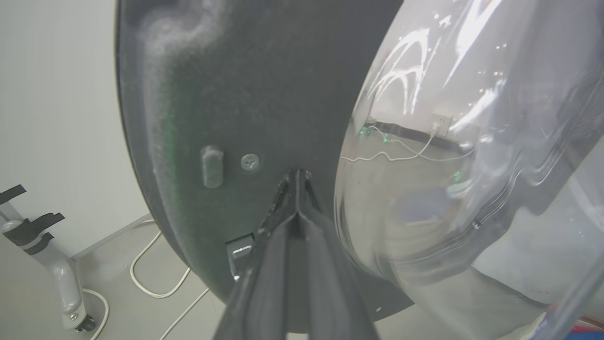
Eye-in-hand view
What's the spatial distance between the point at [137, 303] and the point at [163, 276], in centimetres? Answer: 8.6 cm.
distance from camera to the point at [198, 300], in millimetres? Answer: 592 mm.
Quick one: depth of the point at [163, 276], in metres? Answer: 0.658 m.
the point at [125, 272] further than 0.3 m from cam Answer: Yes.
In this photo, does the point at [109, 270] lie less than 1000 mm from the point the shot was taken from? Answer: Yes.
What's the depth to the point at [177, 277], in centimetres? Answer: 65.2 cm.
